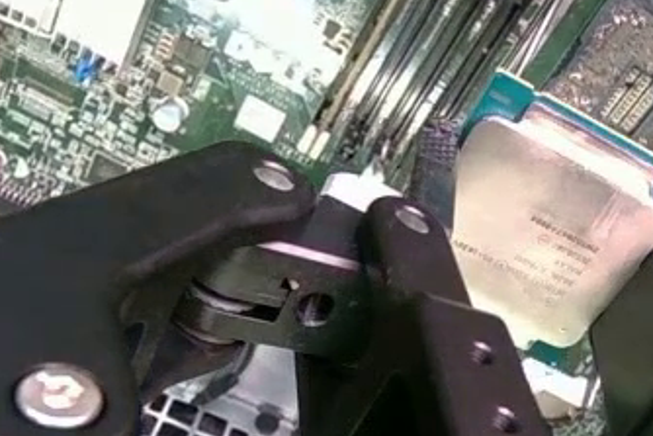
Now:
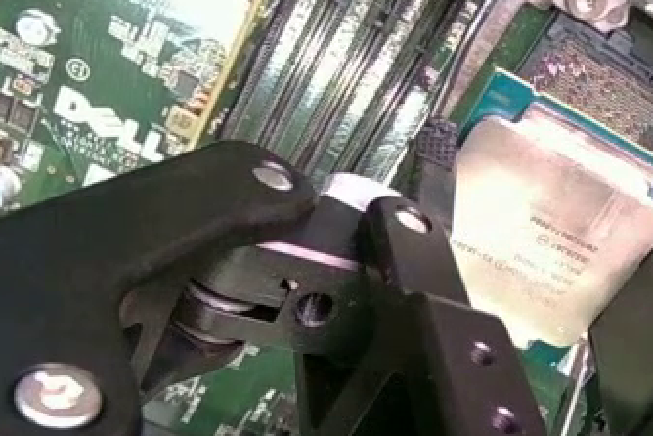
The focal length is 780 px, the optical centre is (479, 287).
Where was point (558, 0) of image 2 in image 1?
out of view
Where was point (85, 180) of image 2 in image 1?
[241, 108]
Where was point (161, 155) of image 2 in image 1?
[304, 88]
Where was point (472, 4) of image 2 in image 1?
out of view
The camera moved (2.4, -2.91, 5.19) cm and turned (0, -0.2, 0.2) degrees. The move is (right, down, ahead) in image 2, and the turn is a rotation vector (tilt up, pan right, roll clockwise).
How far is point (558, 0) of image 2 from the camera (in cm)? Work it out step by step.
In image 1: out of view, so can't triangulate
Depth by eye: about 16.0 cm
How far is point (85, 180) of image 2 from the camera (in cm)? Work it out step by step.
In image 1: (241, 108)
Lens distortion: small
Without the rotation = (241, 108) rotated by (0, 0.2, -0.2) degrees = (243, 109)
Parallax in x = 243 - 85 = 158 px
Pixels from centre = 243 - 479 = -236 px
Depth = (focal length * move right - pixels from centre * move ahead) / parallax = (780 * 2.4 - (-236) * 5.19) / 158 = (1872 - (-1224.84)) / 158 = 3096.84 / 158 = 19.6 cm
